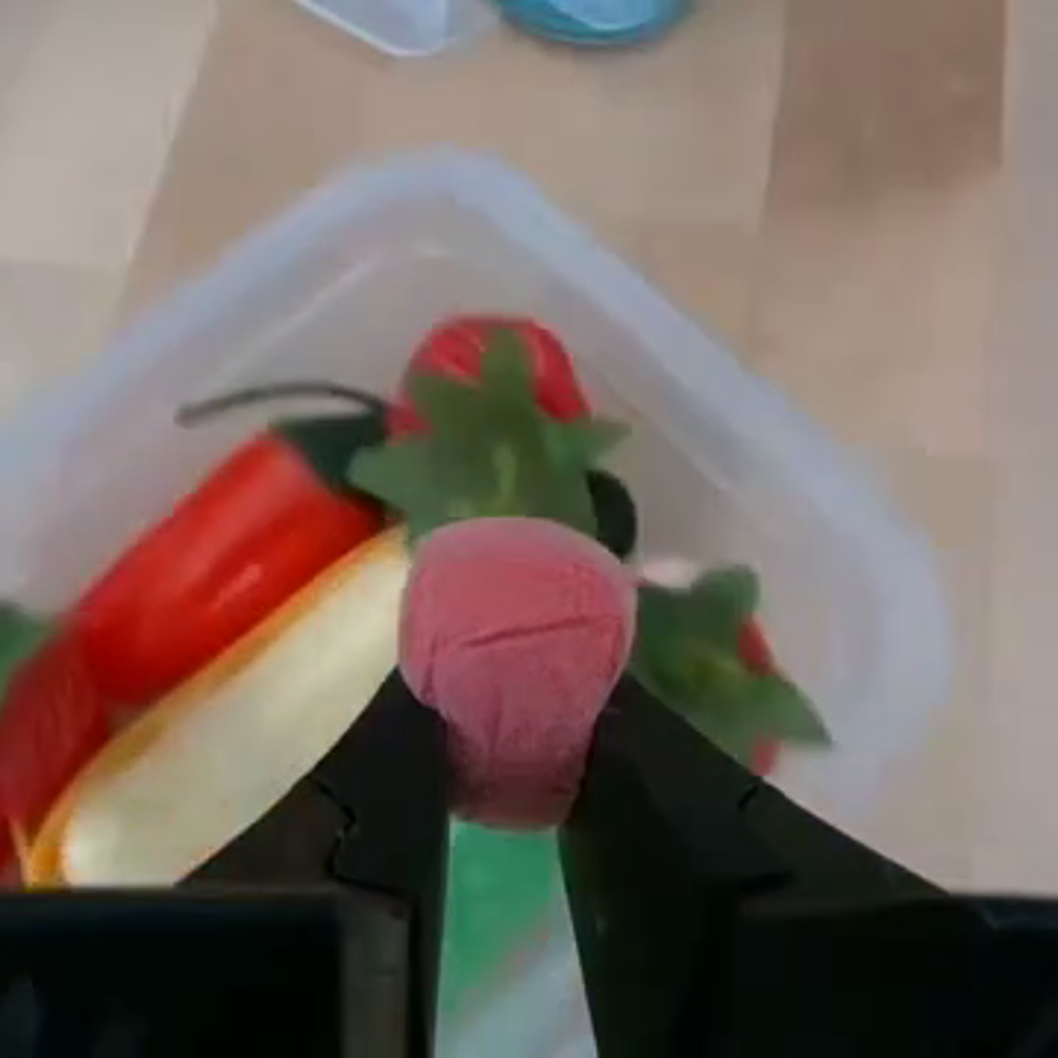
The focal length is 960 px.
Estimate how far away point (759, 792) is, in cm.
7.2
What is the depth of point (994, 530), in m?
0.178
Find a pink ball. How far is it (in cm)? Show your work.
Location: (521, 592)
Edge pixels: (469, 815), (542, 521)
Size in the image = sqrt((542 - 469)**2 + (815 - 521)**2) = 303 px
Real size ~ 2.9 cm
Depth = focal length * real size / size in the image = 960 * 2.9 / 303 = 9.2 cm
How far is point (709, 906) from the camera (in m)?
0.060
